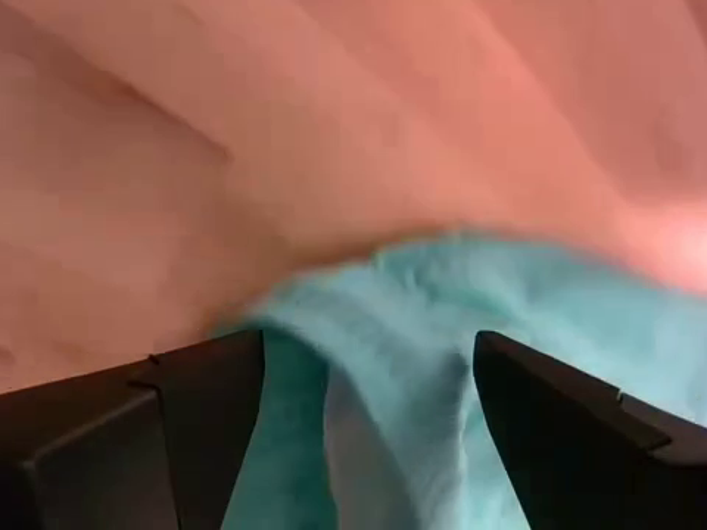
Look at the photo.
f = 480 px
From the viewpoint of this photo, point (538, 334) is 196 millimeters away.
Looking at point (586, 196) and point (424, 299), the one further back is point (586, 196).
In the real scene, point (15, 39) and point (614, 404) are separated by 133 millimeters, point to point.
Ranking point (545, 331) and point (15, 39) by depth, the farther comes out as point (545, 331).
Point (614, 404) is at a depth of 72 millimeters.
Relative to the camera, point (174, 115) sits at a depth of 118 millimeters.
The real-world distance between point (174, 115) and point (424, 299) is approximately 94 millimeters.
